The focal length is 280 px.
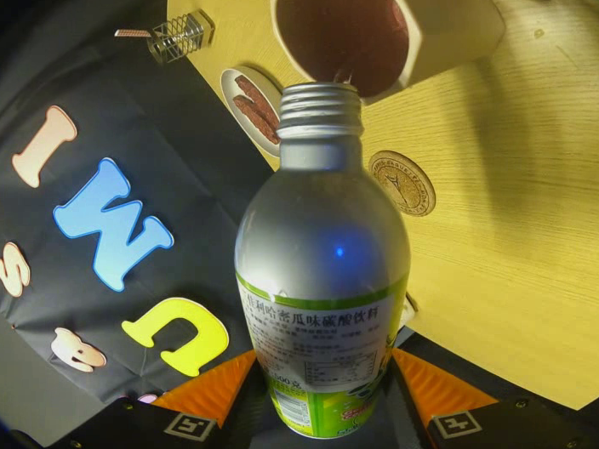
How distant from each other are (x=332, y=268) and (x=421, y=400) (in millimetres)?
73

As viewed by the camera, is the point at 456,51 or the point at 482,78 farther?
the point at 482,78

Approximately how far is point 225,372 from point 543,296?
0.352 meters

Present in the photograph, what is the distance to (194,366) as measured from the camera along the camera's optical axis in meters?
0.775

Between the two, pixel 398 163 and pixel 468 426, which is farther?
pixel 398 163

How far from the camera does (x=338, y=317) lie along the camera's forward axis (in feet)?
0.259

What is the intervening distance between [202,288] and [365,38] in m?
0.784

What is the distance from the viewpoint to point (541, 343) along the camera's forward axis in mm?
267

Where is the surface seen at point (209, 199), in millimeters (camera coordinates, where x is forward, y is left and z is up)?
(730, 245, 80)

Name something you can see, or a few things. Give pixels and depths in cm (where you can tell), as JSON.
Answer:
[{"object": "wooden table", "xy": [564, 249], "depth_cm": 17.5}, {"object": "silver bottle", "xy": [322, 249], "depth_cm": 7.6}, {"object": "round cork coaster", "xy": [402, 183], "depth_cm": 33.4}, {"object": "little wire holder", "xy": [177, 36]}, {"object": "cream cup", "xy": [385, 24]}, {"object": "small white plate", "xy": [231, 88], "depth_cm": 44.2}]

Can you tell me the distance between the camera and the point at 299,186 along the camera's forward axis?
0.084 m

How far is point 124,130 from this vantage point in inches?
25.30

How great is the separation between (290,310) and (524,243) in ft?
0.903

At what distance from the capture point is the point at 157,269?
2.381ft

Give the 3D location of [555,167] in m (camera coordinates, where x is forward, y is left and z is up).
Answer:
(0.143, -0.195, 0.057)

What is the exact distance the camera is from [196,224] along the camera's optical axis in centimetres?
73.3

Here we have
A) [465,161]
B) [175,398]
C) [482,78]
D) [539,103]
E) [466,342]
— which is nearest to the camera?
[175,398]

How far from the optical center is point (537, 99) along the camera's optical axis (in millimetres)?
120
